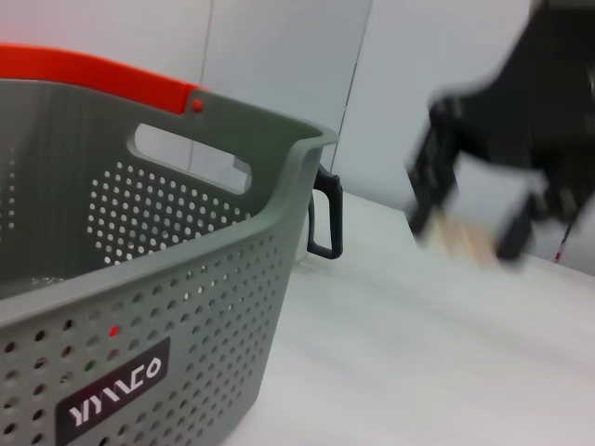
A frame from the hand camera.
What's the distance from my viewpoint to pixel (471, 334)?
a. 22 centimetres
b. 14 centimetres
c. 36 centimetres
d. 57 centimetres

d

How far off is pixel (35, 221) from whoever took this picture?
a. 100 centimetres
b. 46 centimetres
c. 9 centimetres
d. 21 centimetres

b

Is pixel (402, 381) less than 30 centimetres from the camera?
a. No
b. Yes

a

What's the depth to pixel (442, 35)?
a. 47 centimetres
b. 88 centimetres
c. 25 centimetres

b

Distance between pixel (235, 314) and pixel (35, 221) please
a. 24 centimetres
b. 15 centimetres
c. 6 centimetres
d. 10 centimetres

a

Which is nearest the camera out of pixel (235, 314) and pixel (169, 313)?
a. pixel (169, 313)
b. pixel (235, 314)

a

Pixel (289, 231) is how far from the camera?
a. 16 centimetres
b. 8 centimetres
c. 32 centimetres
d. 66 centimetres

c

